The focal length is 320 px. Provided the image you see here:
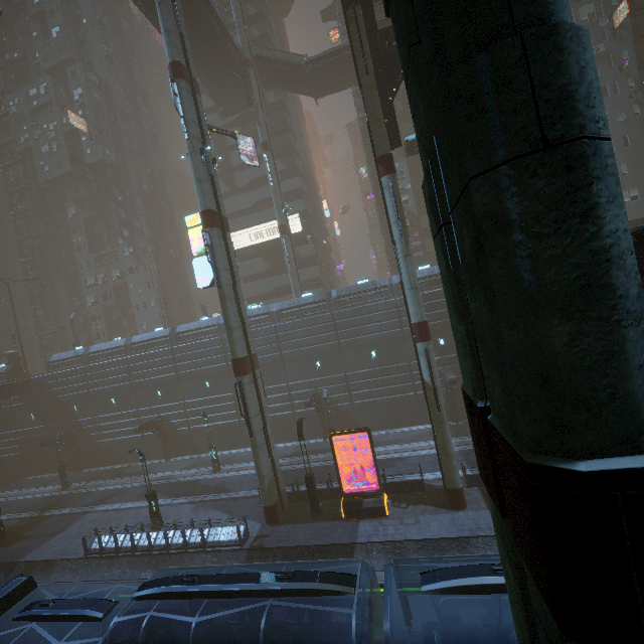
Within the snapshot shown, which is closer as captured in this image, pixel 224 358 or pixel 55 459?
pixel 224 358

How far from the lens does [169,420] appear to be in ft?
116

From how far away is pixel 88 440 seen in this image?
3762cm

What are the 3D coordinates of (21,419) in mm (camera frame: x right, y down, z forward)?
(-37225, 12034, 39906)

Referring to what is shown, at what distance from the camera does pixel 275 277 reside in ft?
144

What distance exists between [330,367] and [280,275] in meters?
17.8

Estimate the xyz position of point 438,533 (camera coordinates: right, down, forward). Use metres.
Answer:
(5.67, 10.33, 15.70)

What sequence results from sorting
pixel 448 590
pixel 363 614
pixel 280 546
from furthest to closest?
pixel 280 546 > pixel 363 614 > pixel 448 590

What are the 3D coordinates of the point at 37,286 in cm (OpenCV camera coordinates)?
(-4676, -588, 5297)

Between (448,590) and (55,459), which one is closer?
(448,590)

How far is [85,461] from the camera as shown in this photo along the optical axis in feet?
125

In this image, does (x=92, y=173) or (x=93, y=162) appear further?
(x=92, y=173)

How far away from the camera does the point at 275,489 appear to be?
65.0ft

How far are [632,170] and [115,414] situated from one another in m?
64.0

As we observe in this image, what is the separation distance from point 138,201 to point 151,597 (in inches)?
2200

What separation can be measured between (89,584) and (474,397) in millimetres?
24960

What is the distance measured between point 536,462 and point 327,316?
28996 millimetres

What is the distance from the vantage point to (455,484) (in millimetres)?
17000

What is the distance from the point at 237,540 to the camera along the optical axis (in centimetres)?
1805

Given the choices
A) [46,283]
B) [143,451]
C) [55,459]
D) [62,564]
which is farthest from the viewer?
[46,283]

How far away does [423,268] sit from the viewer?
30781 millimetres

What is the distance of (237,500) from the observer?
75.6 feet

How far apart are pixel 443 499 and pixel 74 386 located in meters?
40.8
